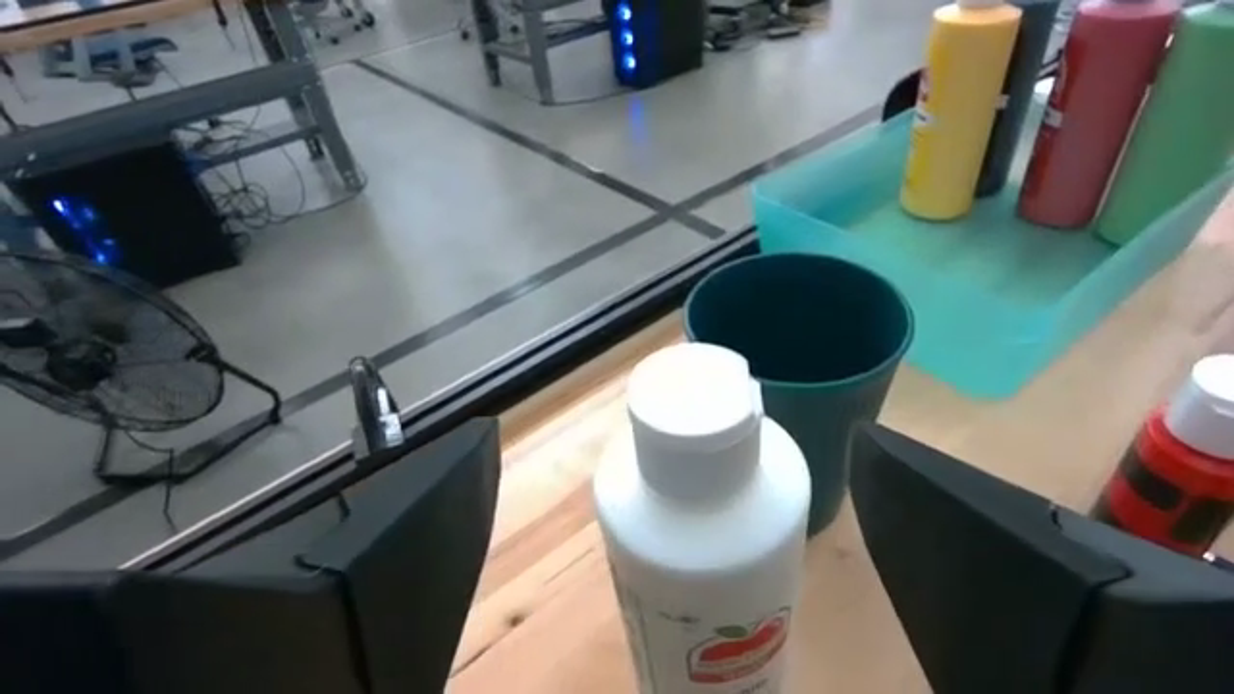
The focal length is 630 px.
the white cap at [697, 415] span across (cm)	2.5
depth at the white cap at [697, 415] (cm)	11.8
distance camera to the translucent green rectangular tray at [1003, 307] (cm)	27.9
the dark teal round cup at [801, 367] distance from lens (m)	0.278
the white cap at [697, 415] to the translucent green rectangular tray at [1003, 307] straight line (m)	0.228
